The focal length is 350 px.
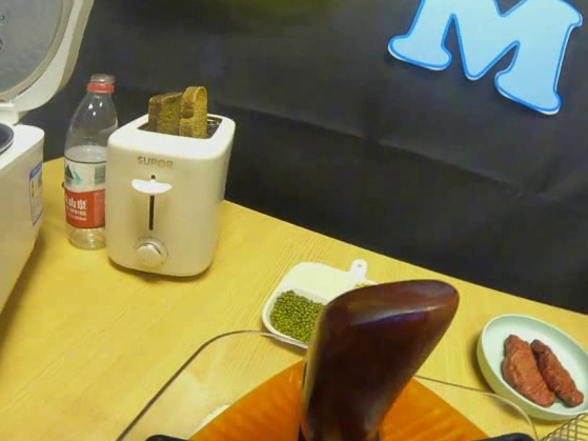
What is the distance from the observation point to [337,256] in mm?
481

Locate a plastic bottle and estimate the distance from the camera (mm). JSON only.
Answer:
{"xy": [88, 165], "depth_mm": 308}

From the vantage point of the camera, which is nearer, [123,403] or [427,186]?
[123,403]

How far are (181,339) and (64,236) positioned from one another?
24.1 cm

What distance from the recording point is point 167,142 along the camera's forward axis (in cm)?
29.4

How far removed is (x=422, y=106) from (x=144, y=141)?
0.448 metres

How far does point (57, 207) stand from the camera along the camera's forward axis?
0.425 m

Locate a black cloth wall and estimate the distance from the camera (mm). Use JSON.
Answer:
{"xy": [397, 181], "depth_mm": 576}

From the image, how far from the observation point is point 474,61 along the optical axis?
0.470 m

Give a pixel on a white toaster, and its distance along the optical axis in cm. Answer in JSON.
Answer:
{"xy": [168, 192], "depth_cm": 30.0}

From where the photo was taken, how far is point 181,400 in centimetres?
22.1

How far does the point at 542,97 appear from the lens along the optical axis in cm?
46.1

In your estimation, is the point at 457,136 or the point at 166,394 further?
the point at 457,136

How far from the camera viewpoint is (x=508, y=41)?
439mm

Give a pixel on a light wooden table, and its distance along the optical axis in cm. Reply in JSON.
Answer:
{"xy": [81, 360], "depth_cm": 22.5}

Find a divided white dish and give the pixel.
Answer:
(318,297)

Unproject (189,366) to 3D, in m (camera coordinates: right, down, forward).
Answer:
(-0.091, 0.139, 0.254)

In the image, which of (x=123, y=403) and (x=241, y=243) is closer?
(x=123, y=403)

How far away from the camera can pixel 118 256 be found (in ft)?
1.109

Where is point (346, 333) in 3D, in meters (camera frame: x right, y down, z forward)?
(0.010, 0.024, 0.061)

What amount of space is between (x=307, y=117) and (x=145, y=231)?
0.365 metres

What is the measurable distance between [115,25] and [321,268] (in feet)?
2.215

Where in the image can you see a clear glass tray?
(165, 413)
